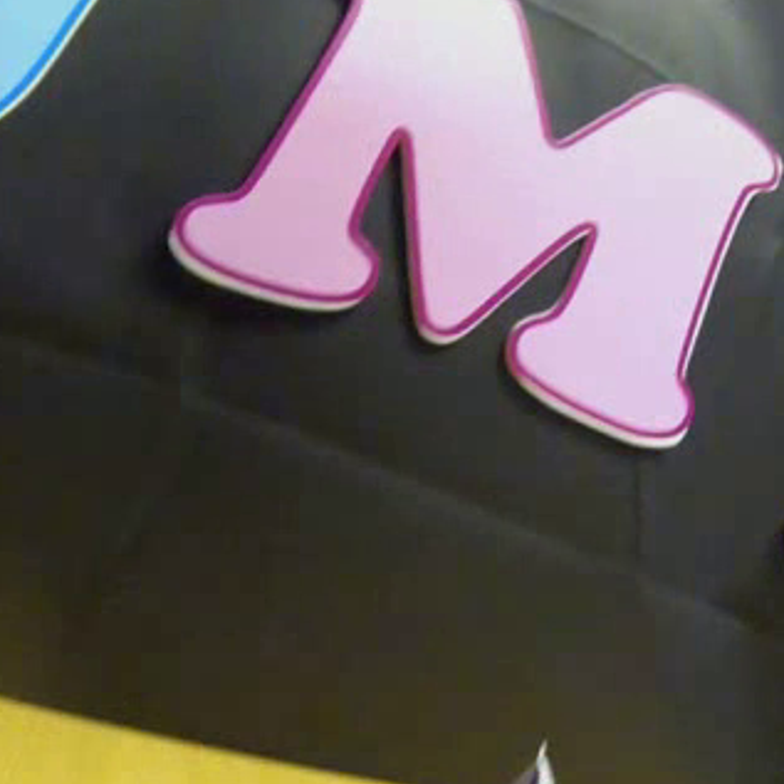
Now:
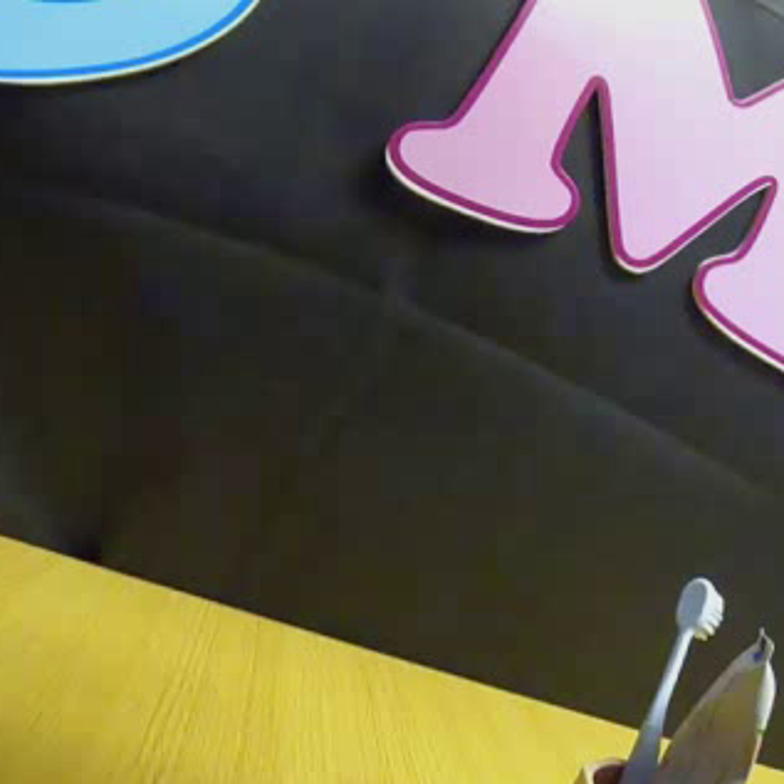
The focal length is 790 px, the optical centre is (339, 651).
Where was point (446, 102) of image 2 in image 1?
[237, 170]
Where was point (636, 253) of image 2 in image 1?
[442, 321]
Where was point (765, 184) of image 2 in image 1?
[584, 231]
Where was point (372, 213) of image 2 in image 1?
[158, 300]
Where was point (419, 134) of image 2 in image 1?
[206, 210]
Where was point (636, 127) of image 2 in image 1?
[443, 181]
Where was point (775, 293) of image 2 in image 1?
[595, 349]
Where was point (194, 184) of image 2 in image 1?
out of view
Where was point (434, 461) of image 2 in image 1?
[241, 553]
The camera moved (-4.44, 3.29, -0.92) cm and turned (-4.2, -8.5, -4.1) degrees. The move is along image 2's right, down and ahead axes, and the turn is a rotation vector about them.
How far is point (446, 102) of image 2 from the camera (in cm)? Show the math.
Match in image 1: (237, 170)
Lens distortion: too large to triangulate
Depth by eye ≈ 35.6 cm
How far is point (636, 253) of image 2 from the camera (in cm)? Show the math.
Match in image 1: (442, 321)
Lens distortion: too large to triangulate
Depth by eye ≈ 40.6 cm
